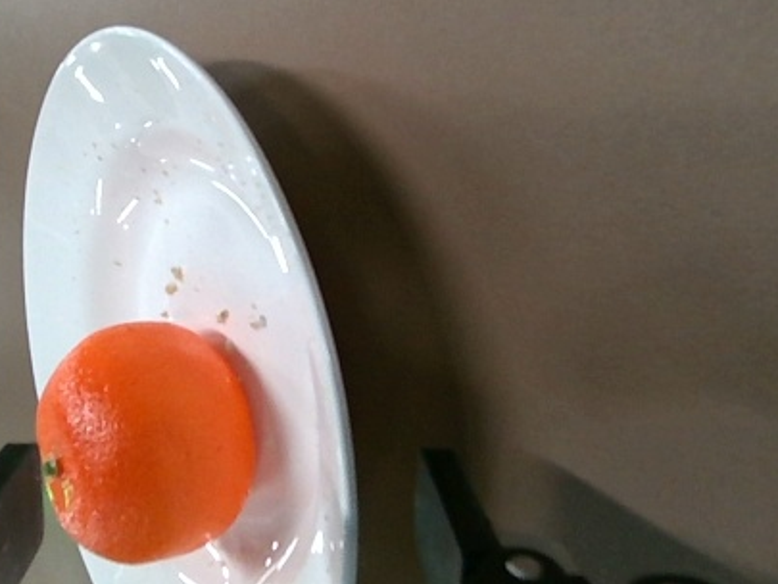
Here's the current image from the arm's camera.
Sharing only one half of the picture, left or right, which half would mostly leave out the orange located at <145, 440>?
[A] right [B] left
[A]

Which side, left or right, should the arm veer to deliberately nudge the orange located at <145, 440>?
[A] right [B] left
[B]

